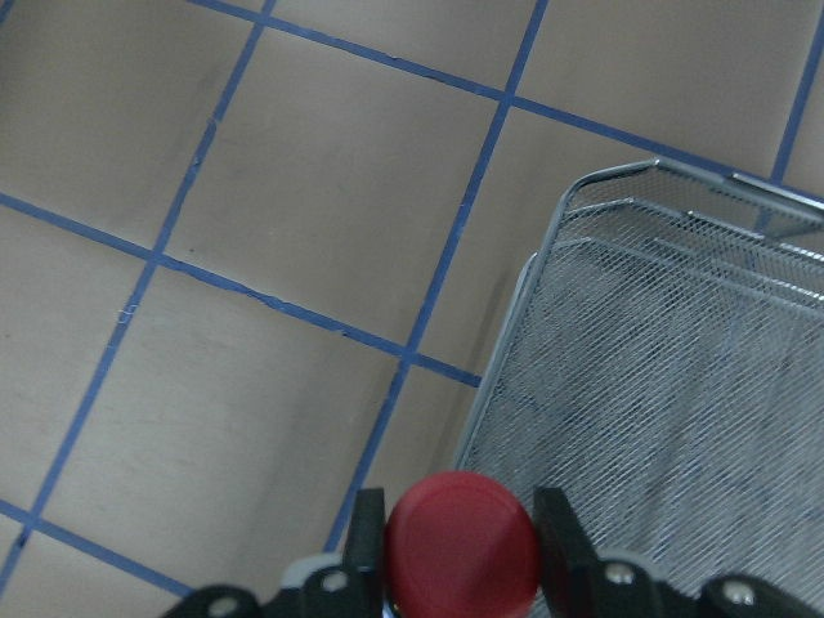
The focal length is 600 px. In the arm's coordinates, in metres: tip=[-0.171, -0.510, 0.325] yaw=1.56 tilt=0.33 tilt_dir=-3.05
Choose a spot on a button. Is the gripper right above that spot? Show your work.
Button: pixel (460, 551)
Spot straight below the gripper: (458, 524)
Offset right in the picture ≈ 0.000 m
Offset up in the picture ≈ -0.004 m
Picture right, in the arm's axes = (cos(yaw), sin(yaw)) = (cos(1.56), sin(1.56)) = (0.011, 1.000)
Picture up, in the arm's axes = (-sin(yaw), cos(yaw)) = (-1.000, 0.011)
Move = offset right × picture right + offset up × picture up = 0.000 × (0.011, 1.000) + (-0.004) × (-1.000, 0.011) = (0.004, 0.000) m
Target = tip + move = (-0.171, -0.510) + (0.004, 0.000) = (-0.167, -0.510) m
Distance to move = √(0.004² + 0.000²) = 0.004 m
Lined up (within 0.02 m)? 0.004 < 0.02, so yes
